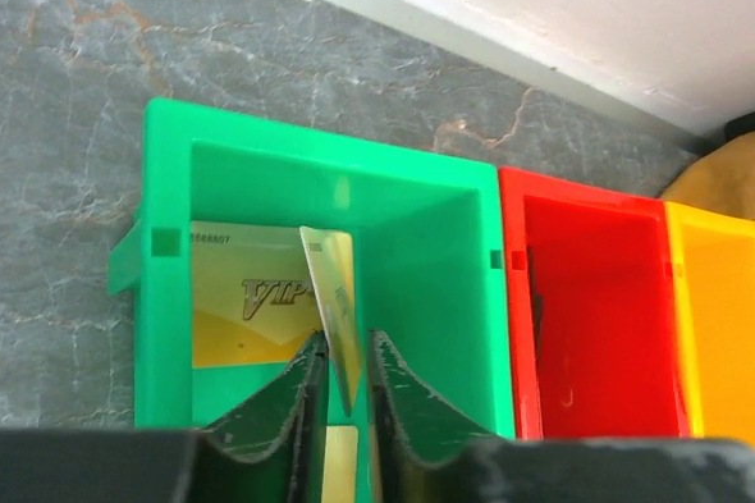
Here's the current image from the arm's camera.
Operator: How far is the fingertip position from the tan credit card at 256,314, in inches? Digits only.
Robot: 2.3
